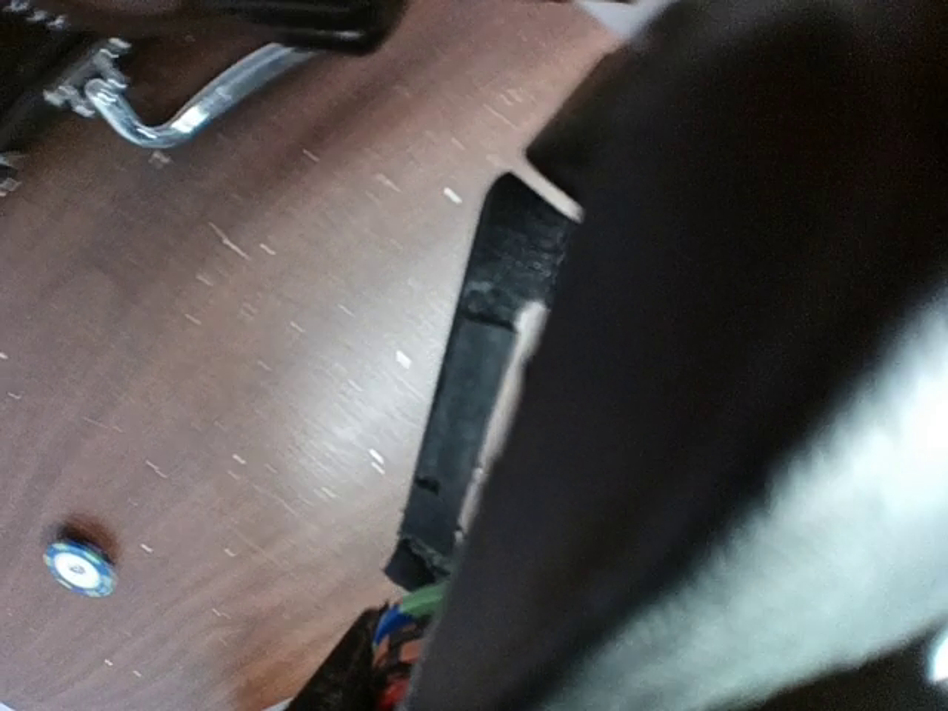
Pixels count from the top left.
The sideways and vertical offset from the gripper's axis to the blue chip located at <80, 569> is 8.7 in to the left and 3.6 in down.
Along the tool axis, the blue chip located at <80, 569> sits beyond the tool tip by 2.6 in.
